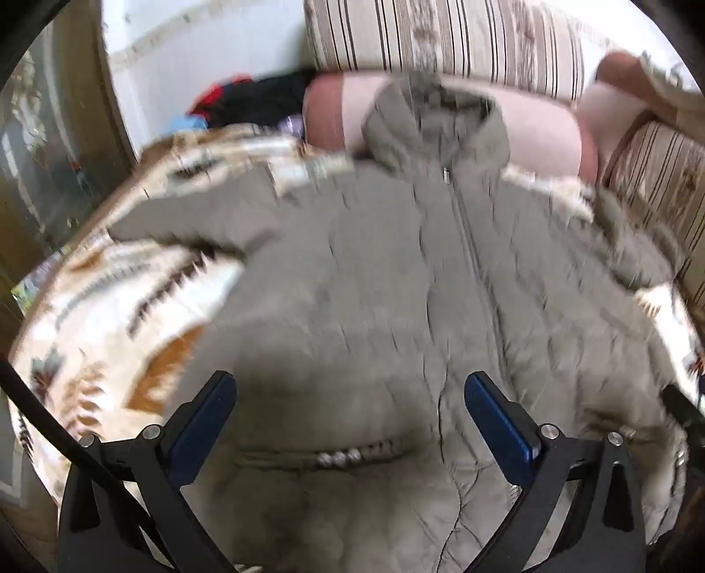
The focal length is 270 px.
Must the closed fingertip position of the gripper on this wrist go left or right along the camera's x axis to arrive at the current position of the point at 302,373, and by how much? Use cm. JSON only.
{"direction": "left", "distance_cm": 3.5}

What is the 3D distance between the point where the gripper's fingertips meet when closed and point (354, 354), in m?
0.07

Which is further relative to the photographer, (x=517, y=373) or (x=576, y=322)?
(x=576, y=322)

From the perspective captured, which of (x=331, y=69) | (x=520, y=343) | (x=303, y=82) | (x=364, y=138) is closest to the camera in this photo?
(x=520, y=343)

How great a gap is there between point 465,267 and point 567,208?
0.961 feet

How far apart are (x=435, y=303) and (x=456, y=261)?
0.07m

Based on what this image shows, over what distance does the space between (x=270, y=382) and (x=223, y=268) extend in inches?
7.52

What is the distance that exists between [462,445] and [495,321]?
0.379 ft

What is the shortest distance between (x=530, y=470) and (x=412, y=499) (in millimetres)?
109

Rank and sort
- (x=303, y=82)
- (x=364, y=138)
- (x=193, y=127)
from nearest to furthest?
(x=364, y=138) < (x=303, y=82) < (x=193, y=127)

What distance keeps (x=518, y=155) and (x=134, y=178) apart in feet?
3.49

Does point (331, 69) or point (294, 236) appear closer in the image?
point (294, 236)

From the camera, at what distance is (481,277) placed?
0.848 ft

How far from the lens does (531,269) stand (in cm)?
26.3

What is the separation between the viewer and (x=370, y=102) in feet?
1.64

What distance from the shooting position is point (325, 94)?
0.52 metres

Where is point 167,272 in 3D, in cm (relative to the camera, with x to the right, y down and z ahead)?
(-25.6, -2.9, 31.6)

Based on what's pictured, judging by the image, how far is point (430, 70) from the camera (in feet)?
1.52

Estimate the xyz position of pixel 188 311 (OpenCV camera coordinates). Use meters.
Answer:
(-0.187, 0.021, 0.274)

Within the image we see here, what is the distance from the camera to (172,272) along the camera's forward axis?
31.6 centimetres

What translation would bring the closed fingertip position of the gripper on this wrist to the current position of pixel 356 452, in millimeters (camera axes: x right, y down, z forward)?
(4, 67, 22)

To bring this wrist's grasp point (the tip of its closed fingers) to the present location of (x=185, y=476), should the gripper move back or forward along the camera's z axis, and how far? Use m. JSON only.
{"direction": "back", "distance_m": 0.073}

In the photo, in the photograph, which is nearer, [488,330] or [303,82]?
[488,330]

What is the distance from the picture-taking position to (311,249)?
283mm

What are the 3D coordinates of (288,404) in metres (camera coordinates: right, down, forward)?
(-0.044, 0.079, 0.177)

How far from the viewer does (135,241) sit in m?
0.36

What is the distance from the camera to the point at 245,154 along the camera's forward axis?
0.53 meters
